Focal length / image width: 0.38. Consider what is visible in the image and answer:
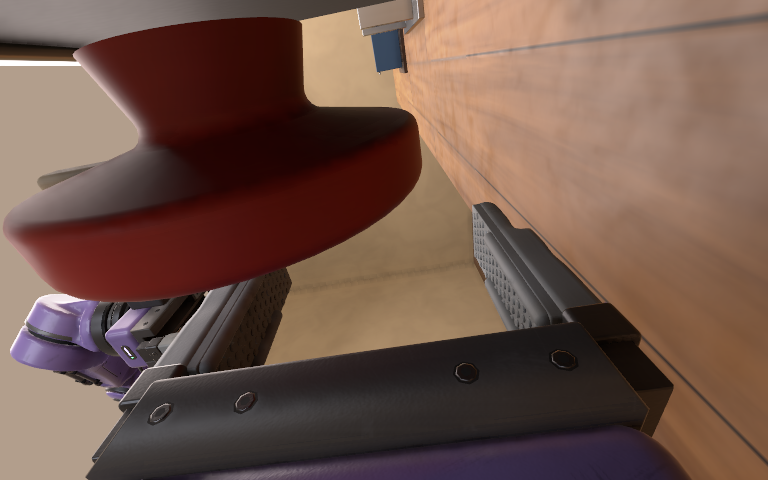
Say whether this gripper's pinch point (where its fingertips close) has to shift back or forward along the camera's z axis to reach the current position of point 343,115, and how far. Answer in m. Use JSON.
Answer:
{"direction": "back", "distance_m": 0.089}

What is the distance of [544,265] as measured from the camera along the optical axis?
9.5 cm

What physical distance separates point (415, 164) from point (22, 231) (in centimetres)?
6.1

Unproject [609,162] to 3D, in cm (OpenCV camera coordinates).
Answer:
(12.1, -4.2, 16.6)

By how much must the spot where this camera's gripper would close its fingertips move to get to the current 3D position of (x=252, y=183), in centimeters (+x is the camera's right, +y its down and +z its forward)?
(-1.3, -1.0, -11.3)

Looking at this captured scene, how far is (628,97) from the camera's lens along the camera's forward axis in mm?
146

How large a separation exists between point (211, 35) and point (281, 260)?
37 mm

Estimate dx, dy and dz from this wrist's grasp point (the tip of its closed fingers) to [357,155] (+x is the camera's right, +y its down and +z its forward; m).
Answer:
(0.000, -0.016, -0.106)

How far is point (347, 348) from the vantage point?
2.976m

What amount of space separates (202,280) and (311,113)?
0.133 ft

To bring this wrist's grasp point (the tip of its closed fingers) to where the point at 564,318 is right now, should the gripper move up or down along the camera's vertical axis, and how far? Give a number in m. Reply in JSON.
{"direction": "down", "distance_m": 0.017}

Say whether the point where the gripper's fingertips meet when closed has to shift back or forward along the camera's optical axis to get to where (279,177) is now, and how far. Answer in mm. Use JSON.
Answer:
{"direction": "back", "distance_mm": 112}

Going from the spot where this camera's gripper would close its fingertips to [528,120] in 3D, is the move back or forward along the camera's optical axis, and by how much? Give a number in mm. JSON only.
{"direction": "forward", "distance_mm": 97}

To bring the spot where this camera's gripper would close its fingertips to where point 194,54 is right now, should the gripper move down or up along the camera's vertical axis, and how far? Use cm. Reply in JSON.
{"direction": "up", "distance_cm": 3.2}

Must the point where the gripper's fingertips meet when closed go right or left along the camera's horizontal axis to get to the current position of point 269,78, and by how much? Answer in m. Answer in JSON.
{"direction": "left", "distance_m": 0.017}

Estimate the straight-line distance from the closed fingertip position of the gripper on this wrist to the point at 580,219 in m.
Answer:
0.141

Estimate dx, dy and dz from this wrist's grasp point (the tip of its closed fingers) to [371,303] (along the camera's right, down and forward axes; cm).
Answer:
(-13.7, 71.3, 333.2)

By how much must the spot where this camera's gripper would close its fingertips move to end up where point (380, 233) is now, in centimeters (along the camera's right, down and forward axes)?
(-3.7, -7.9, 344.1)

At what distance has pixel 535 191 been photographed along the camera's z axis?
25.8 cm

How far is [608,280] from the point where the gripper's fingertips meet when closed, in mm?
141
